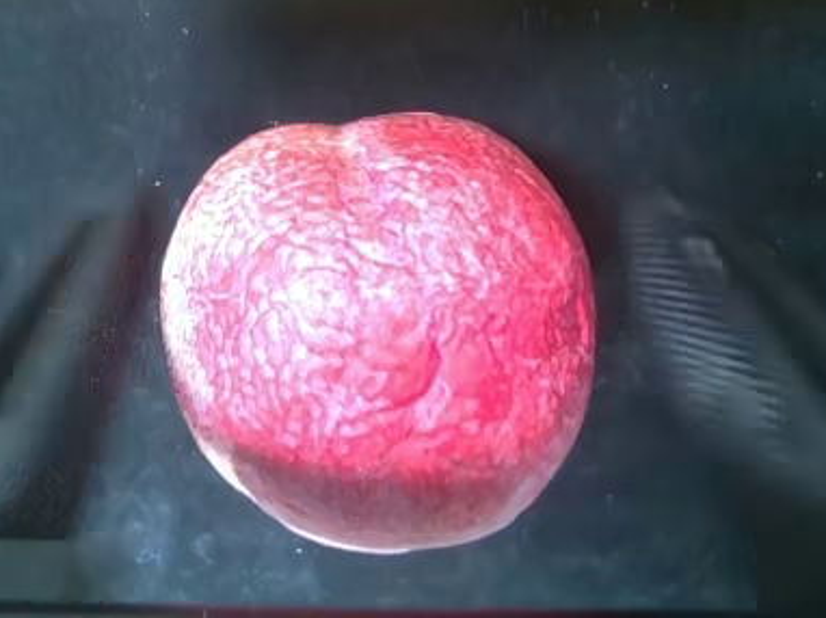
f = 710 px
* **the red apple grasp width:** 5.8 cm
